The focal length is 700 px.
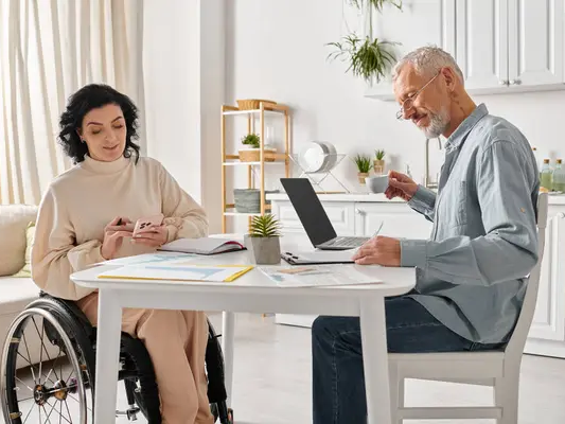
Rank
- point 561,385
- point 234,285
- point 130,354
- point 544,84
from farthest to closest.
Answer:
point 544,84 → point 561,385 → point 130,354 → point 234,285

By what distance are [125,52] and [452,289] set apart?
3782 millimetres

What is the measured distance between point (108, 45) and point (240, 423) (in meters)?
3.09

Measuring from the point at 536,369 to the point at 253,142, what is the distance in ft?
7.70

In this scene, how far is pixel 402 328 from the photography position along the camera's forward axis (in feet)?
5.68

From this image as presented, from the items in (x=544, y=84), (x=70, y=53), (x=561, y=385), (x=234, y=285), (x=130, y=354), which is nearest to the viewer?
(x=234, y=285)

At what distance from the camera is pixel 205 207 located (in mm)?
5053

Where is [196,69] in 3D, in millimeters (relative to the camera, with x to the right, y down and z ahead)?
(-613, -1019, 4979)

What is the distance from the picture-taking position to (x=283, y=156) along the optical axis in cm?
483

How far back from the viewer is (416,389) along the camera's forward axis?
3.05 metres

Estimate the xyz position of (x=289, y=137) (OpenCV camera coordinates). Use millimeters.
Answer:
(52, -527, 4914)

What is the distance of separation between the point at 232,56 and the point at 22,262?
2.31 metres

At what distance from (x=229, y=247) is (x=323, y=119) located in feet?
9.65

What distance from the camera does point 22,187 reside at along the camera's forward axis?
13.6 ft

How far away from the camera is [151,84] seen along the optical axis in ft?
17.0

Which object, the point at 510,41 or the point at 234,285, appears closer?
the point at 234,285

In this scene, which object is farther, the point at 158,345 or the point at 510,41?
the point at 510,41

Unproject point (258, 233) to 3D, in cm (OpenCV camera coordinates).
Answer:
(-6, 5, 172)

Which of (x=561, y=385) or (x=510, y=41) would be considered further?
(x=510, y=41)

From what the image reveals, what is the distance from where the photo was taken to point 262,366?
3.41 metres

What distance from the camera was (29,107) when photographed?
164 inches

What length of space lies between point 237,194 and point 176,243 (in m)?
2.71

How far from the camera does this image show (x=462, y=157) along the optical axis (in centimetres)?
176
